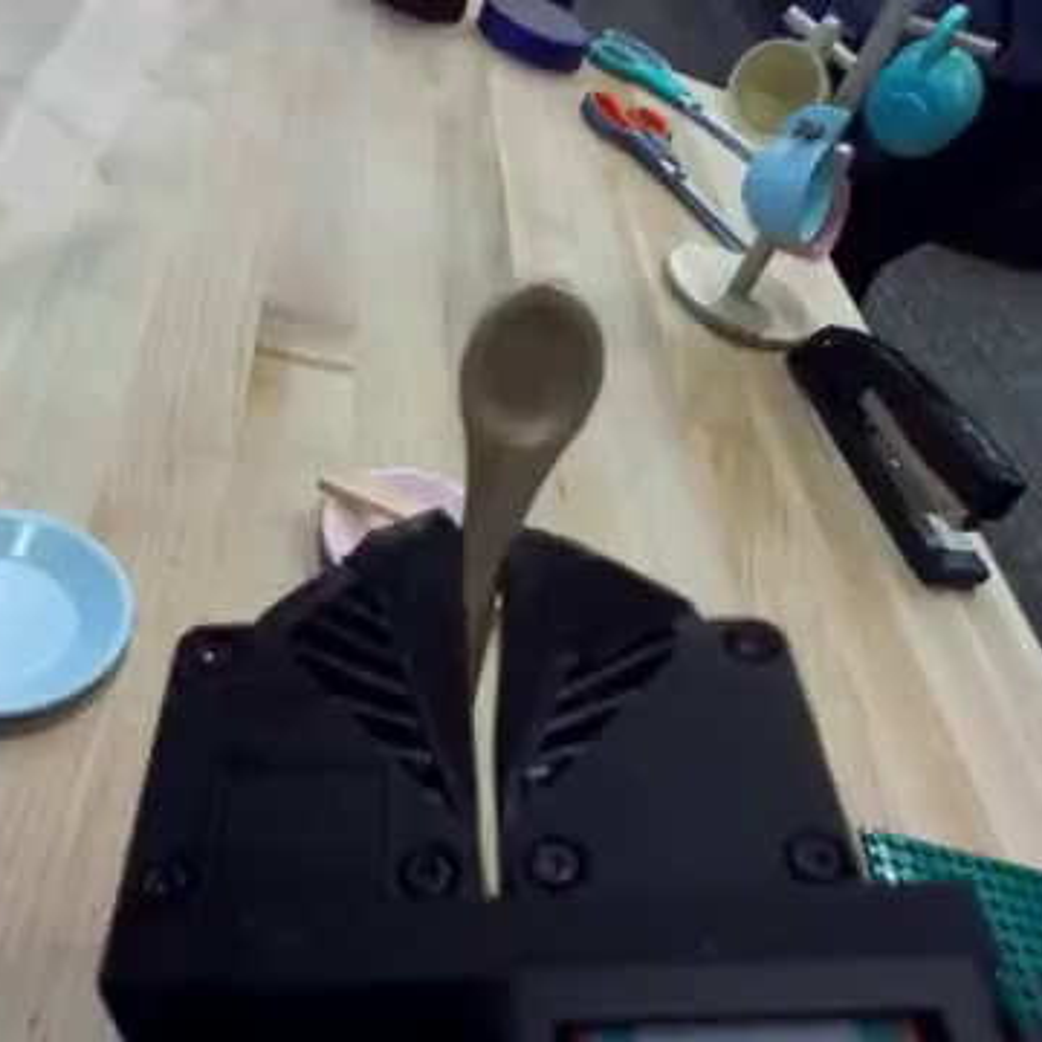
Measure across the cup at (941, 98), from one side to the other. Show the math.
Actual size ~ 5.3 cm
Edges: (902, 53), (964, 125)
Apparent size = sqrt((964 - 902)**2 + (125 - 53)**2) = 95 px
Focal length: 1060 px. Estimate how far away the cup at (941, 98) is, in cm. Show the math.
Distance from the camera = focal length * actual size / apparent size = 1060 * 5.3 / 95 = 59.1 cm
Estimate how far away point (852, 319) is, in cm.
78.9
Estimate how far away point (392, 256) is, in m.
0.596
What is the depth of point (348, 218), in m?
0.608
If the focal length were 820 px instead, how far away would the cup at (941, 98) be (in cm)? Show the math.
Distance from the camera = focal length * actual size / apparent size = 820 * 5.3 / 95 = 45.7 cm
